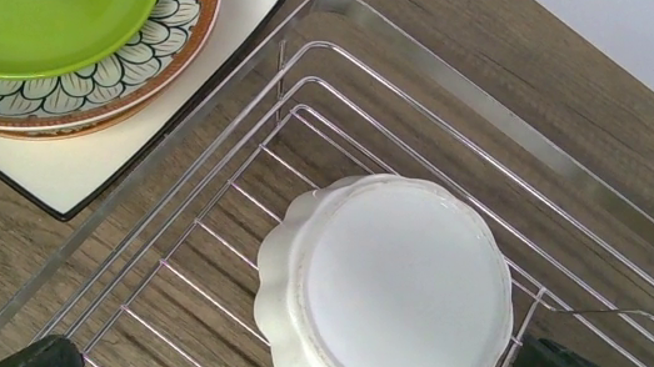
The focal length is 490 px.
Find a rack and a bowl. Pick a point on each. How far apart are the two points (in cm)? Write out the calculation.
Rack: pixel (444, 78), depth ≈ 23.8 cm
Bowl: pixel (395, 305), depth ≈ 23.1 cm
Difference in the image plane ≈ 11.2 cm
Depth difference = 23.8 - 23.1 = 0.7 cm
Total distance = √(difference in the image plane² + depth difference²) = √(11.2² + 0.7²) = 11.2 cm
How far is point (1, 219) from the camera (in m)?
0.276
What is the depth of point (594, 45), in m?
0.417
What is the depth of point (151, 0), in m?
0.284
